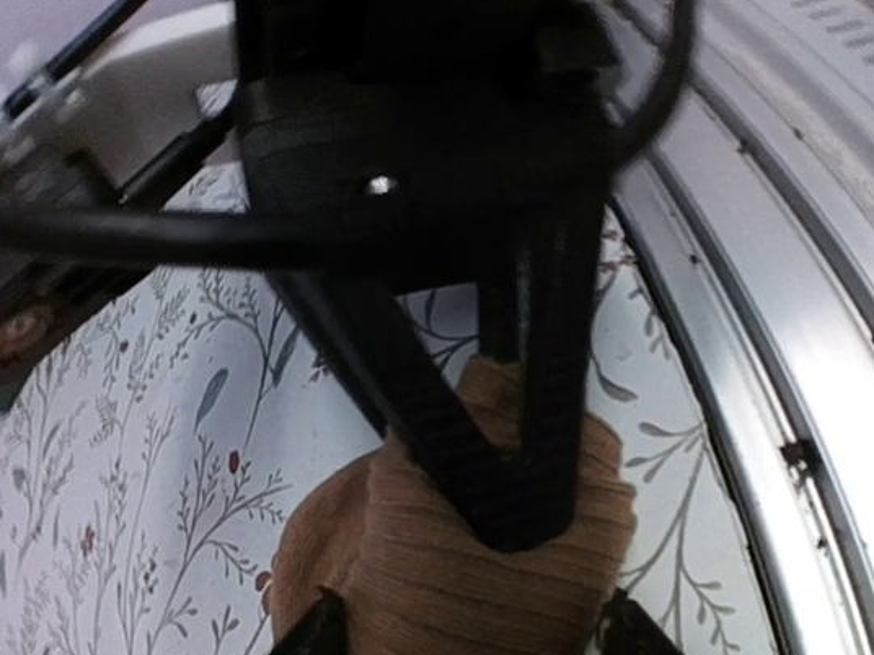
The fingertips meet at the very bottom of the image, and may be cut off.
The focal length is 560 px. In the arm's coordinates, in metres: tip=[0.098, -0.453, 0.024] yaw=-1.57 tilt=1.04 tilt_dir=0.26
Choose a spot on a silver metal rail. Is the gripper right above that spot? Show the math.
Silver metal rail: at (871, 370)
Going straight down, the gripper lands at: (476, 626)
Gap right in the image ≈ 0.087 m
Gap up in the image ≈ 0.044 m
Image right, in the arm's axes = (cos(yaw), sin(yaw)) = (cos(-1.57), sin(-1.57)) = (0.001, -1.000)
Image up, in the arm's axes = (-sin(yaw), cos(yaw)) = (1.000, 0.001)
Move = gap right × image right + gap up × image up = 0.087 × (0.001, -1.000) + 0.044 × (1.000, 0.001) = (0.044, -0.087) m
Target = tip + move = (0.098, -0.453) + (0.044, -0.087) = (0.142, -0.540) m
Length of the move = √(0.044² + (-0.087)²) = 0.097 m
Lined up (within 0.02 m)? 0.097 ≥ 0.02, so no
